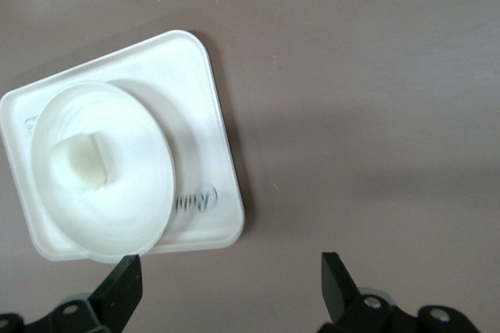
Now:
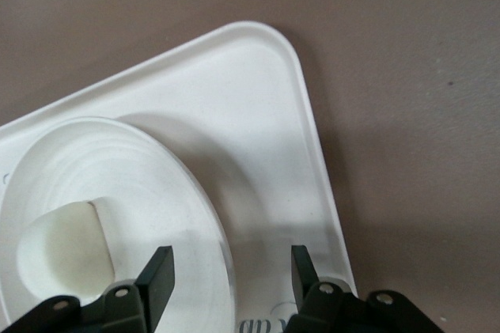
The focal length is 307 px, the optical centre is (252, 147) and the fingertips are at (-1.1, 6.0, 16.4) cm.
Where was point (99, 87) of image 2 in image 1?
[93, 62]
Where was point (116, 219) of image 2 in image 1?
[107, 143]
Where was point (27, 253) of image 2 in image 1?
[56, 161]
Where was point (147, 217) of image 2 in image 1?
[126, 142]
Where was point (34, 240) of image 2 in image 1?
[60, 154]
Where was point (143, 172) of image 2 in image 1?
[123, 116]
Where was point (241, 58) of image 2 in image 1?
[178, 50]
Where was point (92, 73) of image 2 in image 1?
[88, 53]
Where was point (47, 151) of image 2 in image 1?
[61, 102]
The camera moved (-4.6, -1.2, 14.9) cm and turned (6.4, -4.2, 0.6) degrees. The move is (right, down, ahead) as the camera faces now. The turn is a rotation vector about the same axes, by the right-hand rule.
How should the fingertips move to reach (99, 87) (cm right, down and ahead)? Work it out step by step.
Match in image 1: (93, 62)
Lens distortion: small
With the camera's turn undone = (93, 62) rotated by (-6.4, 4.2, -0.6) degrees = (123, 102)
Shift in x = 123 - 99 = 24 px
Pixels from centre = 123 - 252 = -129 px
Depth = (focal length * move right - pixels from centre * move ahead) / shift = (307 * (-4.6) - (-129) * 14.9) / 24 = (-1412.2 - (-1922.1)) / 24 = 509.9 / 24 = 21.2 cm
Right of the camera = (x - centre x) * depth / focal length = (99 - 252) * 21.2 / 307 = -10.6 cm
Down from the camera = (y - centre y) * depth / focal length = (87 - 147) * 21.2 / 307 = -4.1 cm
Offset = (right, down, depth) - fingertips = (-10.6, -4.1, 21.2) - (-1.1, 6.0, 16.4) = (-9.5, -10.1, 4.8) cm
Between the fingers? no
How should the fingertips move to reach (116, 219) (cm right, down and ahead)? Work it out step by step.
Match in image 1: (107, 143)
Lens distortion: small
With the camera's turn undone = (107, 143) rotated by (-6.4, 4.2, -0.6) degrees = (133, 178)
Shift in y = 178 - 219 = -41 px
Pixels from centre = 178 - 147 = 31 px
Depth = (focal length * move down - pixels from centre * move ahead) / shift = (307 * (-1.2) - 31 * 14.9) / (-41) = (-368.4 - 461.9) / (-41) = -830.3 / (-41) = 20.3 cm
Right of the camera = (x - centre x) * depth / focal length = (116 - 252) * 20.3 / 307 = -9.0 cm
Down from the camera = (y - centre y) * depth / focal length = (219 - 147) * 20.3 / 307 = 4.8 cm
Offset = (right, down, depth) - fingertips = (-9.0, 4.8, 20.3) - (-1.1, 6.0, 16.4) = (-7.9, -1.2, 3.9) cm
Between the fingers? no
